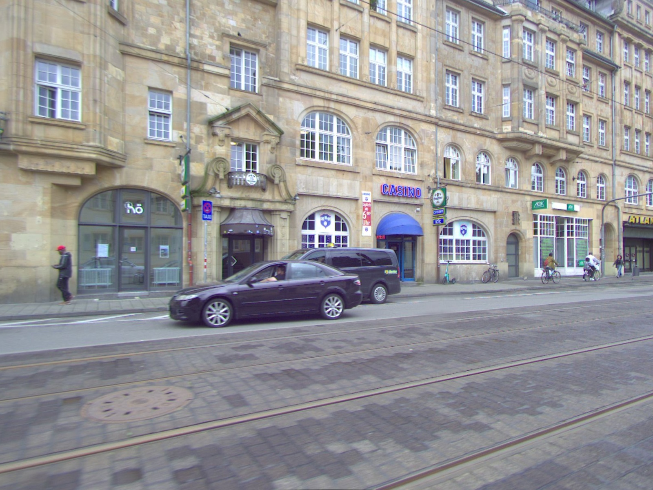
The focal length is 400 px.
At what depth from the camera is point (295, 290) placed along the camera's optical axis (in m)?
9.25

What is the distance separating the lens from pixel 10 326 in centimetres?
840

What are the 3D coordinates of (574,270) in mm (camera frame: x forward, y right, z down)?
(28031, 17476, 1757)

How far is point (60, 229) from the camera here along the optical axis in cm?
1327

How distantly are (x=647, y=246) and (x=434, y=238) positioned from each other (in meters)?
26.6

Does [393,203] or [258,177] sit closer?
[258,177]

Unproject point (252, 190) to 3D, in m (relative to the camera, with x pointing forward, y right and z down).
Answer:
(16.37, -2.98, -2.11)

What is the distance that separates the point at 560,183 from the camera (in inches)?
1106

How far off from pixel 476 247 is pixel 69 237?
2042 centimetres

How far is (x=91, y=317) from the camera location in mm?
9701

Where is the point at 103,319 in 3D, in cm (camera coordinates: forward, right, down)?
(932, -513, 165)

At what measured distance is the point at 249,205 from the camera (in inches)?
619

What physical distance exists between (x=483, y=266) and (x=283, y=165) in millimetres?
13016

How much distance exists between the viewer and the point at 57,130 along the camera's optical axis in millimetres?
12722

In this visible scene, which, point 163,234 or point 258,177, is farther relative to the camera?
point 163,234

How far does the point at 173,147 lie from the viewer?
15.1 m

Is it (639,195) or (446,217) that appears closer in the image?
(446,217)

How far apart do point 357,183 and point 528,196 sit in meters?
13.2

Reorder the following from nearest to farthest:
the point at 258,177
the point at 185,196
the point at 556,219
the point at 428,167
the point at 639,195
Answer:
the point at 185,196
the point at 258,177
the point at 428,167
the point at 556,219
the point at 639,195

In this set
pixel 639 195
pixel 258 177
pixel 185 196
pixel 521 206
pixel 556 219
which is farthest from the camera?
pixel 639 195

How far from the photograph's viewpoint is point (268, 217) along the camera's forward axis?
55.0ft

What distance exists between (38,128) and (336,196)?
11.3m

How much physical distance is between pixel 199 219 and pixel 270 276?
687cm
